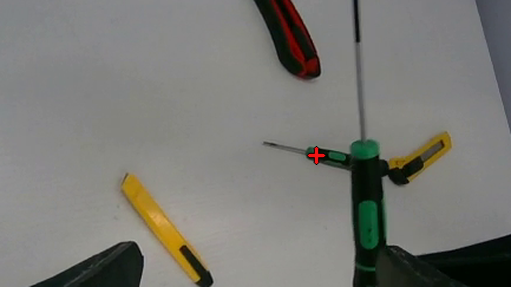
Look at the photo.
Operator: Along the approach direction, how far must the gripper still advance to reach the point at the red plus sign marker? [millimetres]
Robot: approximately 226 mm
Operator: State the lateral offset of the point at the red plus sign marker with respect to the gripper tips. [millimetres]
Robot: right 42 mm
